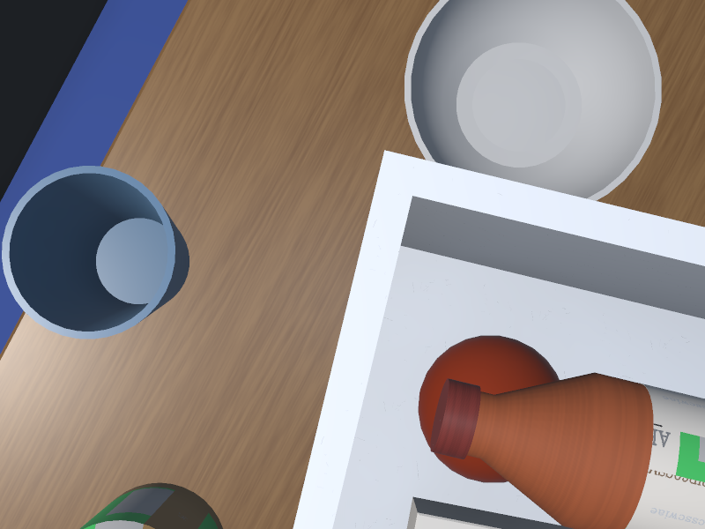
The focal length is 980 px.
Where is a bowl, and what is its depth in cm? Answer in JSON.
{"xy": [535, 91], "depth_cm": 48.4}
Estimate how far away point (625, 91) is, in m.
0.466
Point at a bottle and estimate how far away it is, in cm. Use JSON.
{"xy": [586, 448], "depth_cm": 36.4}
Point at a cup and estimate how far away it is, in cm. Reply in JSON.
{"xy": [92, 253], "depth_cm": 47.6}
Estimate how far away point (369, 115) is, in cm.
48.8
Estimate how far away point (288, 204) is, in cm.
48.6
